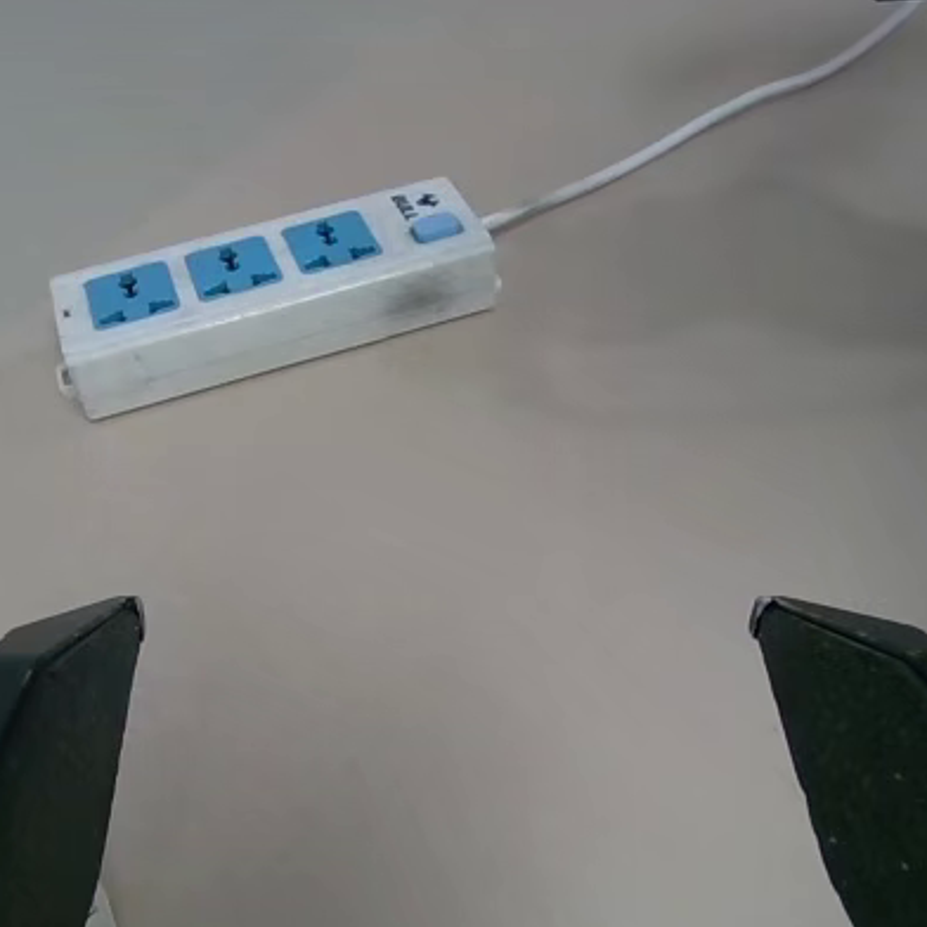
Query: Assuming the axes x right, y down, z forward, what is the location of the power strip in cm relative to the camera?
Result: (-5.8, -9.7, 36.4)
Query: What are the coordinates, in cm, of the blue switch in a camera-centered frame with axes x right, y down, z forward?
Result: (3.4, -13.6, 37.9)
